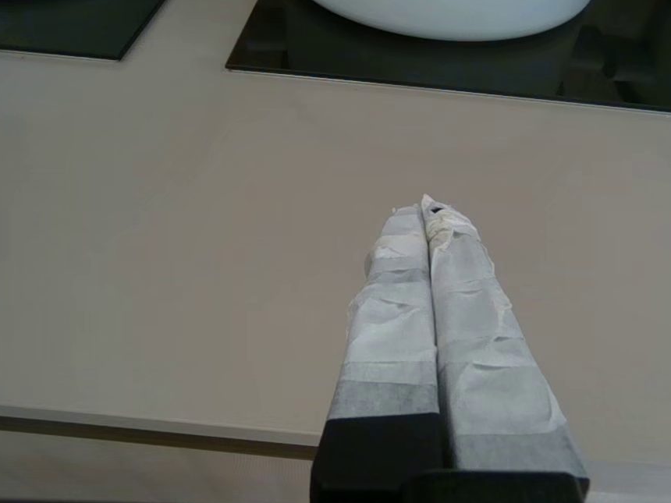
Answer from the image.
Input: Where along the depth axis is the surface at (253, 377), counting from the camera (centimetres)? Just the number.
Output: 24.3
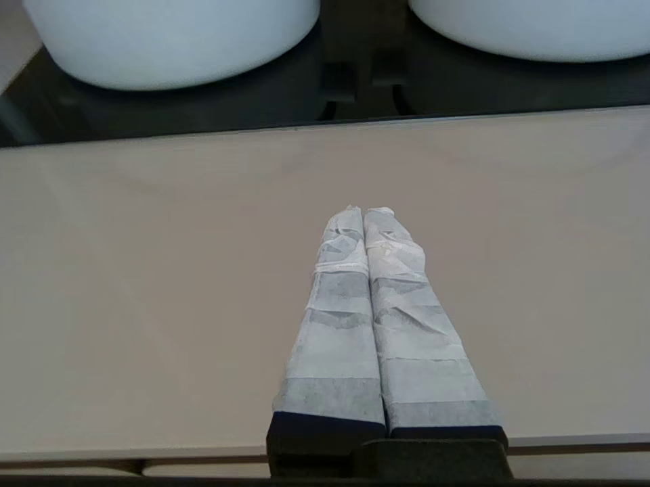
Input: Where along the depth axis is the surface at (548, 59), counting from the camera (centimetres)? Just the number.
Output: 41.9
